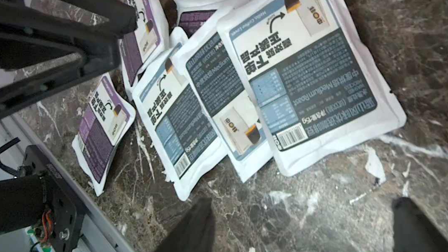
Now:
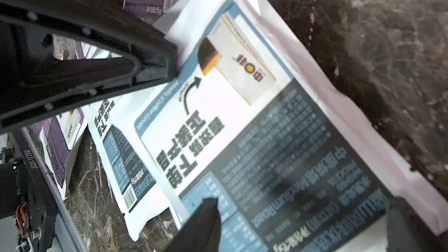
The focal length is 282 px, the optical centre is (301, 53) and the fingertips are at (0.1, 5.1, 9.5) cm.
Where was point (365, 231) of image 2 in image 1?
[357, 119]
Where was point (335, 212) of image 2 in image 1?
[343, 105]
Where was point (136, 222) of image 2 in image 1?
[187, 184]
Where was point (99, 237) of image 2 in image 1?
[138, 218]
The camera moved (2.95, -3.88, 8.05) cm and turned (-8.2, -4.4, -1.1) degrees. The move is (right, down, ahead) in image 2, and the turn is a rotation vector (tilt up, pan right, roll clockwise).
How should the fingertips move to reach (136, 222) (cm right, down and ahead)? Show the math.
Same point in image 1: (187, 184)
Lens distortion: small
Without the rotation = (187, 184) rotated by (8.2, 4.4, 1.1) degrees = (215, 133)
Disparity in y = 133 − 222 = -89 px
Pixels from centre = 133 − 53 = 80 px
Depth = (focal length × move down − pixels from centre × move ahead) / disparity = (282 × (-3.88) − 80 × 8.05) / (-89) = (-1094.16 − 644) / (-89) = -1738.16 / (-89) = 19.5 cm
Right of the camera ≈ -11.5 cm
Down from the camera ≈ 11.0 cm
Offset = (right, down, depth) − fingertips = (-11.5, 11.0, 19.5) − (0.1, 5.1, 9.5) = (-11.6, 5.9, 10.0) cm
If I closed now, would that point be between the fingertips? no
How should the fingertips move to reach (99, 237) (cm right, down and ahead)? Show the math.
Same point in image 1: (138, 218)
Lens distortion: small
Without the rotation = (138, 218) rotated by (8.2, 4.4, 1.1) degrees = (173, 160)
Disparity in y = 160 − 237 = -77 px
Pixels from centre = 160 − 53 = 107 px
Depth = (focal length × move down − pixels from centre × move ahead) / disparity = (282 × (-3.88) − 107 × 8.05) / (-77) = (-1094.16 − 861.35) / (-77) = -1955.51 / (-77) = 25.4 cm
Right of the camera ≈ -18.3 cm
Down from the camera ≈ 15.5 cm
Offset = (right, down, depth) − fingertips = (-18.3, 15.5, 25.4) − (0.1, 5.1, 9.5) = (-18.4, 10.4, 15.9) cm
If I closed now, would that point be between the fingertips? no
